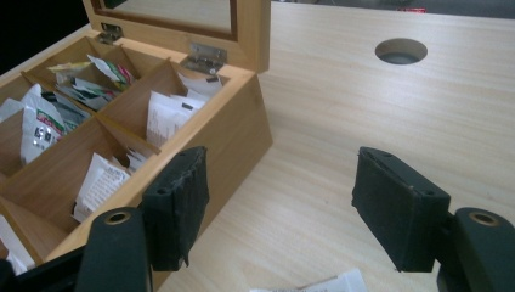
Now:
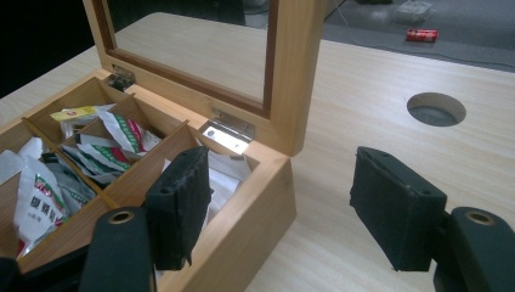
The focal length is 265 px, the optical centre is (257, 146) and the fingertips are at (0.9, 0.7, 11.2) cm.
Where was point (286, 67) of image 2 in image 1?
out of view
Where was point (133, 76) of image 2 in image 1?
[120, 30]
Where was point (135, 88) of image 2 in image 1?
[122, 40]
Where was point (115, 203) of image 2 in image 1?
[110, 122]
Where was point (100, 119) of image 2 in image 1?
[92, 64]
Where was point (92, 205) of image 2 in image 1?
[88, 123]
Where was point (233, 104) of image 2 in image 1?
[207, 34]
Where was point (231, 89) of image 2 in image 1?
[205, 24]
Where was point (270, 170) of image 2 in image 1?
[239, 82]
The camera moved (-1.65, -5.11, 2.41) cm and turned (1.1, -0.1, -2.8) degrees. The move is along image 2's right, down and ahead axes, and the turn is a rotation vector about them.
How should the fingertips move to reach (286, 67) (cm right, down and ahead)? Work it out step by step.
In image 1: out of view, so can't triangulate
Estimated depth ~ 13.0 cm
Right of the camera = (x - centre x) * depth / focal length = (286 - 257) * 13.0 / 265 = 1.4 cm
Down from the camera = (y - centre y) * depth / focal length = (67 - 146) * 13.0 / 265 = -3.9 cm
Offset = (right, down, depth) - fingertips = (1.4, -3.9, 13.0) - (0.9, 0.7, 11.2) = (0.5, -4.6, 1.8) cm
Between the fingers? no
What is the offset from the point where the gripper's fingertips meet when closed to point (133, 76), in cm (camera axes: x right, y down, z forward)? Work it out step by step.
In image 1: (120, 30)
Lens distortion: small
With the camera's turn undone = (120, 30) rotated by (-1.1, 0.1, 2.8) degrees = (127, 30)
Parallax in y = 30 - 76 = -46 px
Pixels from centre = 30 - 146 = -116 px
Depth = (focal length * move down - pixels from centre * move ahead) / parallax = (265 * (-5.11) - (-116) * 2.41) / (-46) = (-1354.15 - (-279.56)) / (-46) = -1074.59 / (-46) = 23.4 cm
Right of the camera = (x - centre x) * depth / focal length = (133 - 257) * 23.4 / 265 = -10.9 cm
Down from the camera = (y - centre y) * depth / focal length = (76 - 146) * 23.4 / 265 = -6.2 cm
Offset = (right, down, depth) - fingertips = (-10.9, -6.2, 23.4) - (0.9, 0.7, 11.2) = (-11.8, -6.9, 12.2) cm
Between the fingers? no
